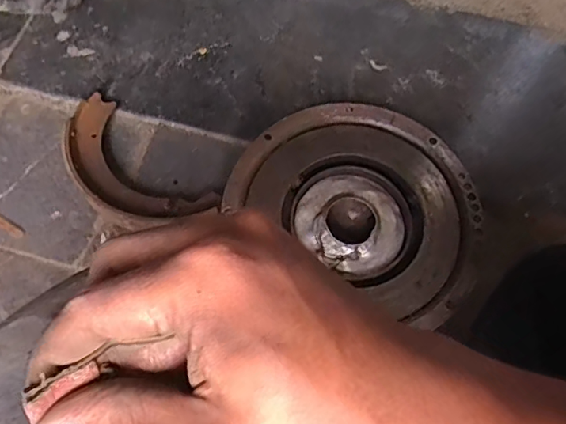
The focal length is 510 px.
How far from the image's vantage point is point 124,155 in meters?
0.622

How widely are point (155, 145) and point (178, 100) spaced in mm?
69

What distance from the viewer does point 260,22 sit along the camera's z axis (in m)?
0.707

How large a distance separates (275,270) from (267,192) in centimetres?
38.1

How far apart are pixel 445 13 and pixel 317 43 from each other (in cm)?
17.9

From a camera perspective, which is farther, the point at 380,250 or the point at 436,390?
the point at 380,250

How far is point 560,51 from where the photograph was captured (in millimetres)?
685

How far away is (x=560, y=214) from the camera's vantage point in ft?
1.960

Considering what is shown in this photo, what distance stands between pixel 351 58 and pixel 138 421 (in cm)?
59.7

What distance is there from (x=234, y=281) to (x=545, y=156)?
59.0 centimetres

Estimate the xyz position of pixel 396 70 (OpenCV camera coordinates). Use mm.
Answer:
(150, -189, 682)

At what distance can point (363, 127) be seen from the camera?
0.575 meters

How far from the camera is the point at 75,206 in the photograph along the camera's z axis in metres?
0.600

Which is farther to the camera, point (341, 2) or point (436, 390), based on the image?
point (341, 2)

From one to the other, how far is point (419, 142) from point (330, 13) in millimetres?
268

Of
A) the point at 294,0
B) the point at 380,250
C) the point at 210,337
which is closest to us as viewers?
the point at 210,337

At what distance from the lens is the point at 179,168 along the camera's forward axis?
610mm

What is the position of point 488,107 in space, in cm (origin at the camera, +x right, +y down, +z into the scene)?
(26.5, -13.4, 66.2)

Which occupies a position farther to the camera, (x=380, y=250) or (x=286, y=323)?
(x=380, y=250)

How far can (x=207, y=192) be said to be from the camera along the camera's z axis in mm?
591

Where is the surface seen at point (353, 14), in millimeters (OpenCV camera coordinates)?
(98, -274, 713)

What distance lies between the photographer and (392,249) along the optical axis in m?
0.547

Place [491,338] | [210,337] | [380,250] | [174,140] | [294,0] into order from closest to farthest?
[210,337] → [491,338] → [380,250] → [174,140] → [294,0]
